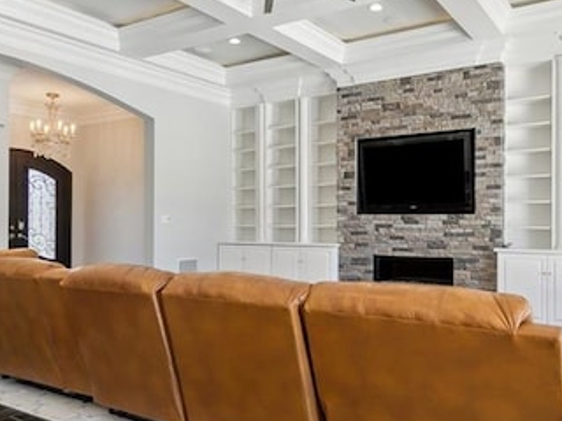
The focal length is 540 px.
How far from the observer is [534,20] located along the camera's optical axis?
505 centimetres

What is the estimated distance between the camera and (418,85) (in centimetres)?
603

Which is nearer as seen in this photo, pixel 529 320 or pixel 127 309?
pixel 529 320

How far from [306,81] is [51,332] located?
4.72 m

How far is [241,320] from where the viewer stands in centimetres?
229

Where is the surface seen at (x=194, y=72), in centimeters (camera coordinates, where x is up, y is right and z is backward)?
(177, -109, -707)

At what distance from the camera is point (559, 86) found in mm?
5153

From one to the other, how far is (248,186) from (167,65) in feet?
6.60

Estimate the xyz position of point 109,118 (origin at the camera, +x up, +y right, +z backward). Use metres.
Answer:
(1.48, -2.74, -8.98)

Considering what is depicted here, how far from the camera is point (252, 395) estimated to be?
2.41 m

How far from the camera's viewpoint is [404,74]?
612 centimetres

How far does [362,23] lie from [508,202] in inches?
96.8

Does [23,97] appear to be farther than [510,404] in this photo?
Yes

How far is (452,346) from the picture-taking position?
5.89ft

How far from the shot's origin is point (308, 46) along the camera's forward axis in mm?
5800

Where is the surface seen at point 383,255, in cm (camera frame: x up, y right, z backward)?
(-53, 122, -621)

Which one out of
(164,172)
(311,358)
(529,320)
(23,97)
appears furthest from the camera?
(23,97)

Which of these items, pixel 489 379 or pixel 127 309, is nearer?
pixel 489 379

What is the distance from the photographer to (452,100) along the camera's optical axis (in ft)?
19.0

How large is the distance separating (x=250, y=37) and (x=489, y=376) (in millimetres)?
5167

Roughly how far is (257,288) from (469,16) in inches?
148

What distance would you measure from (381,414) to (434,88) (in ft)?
15.2

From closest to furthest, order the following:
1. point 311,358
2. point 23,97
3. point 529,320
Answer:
1. point 529,320
2. point 311,358
3. point 23,97
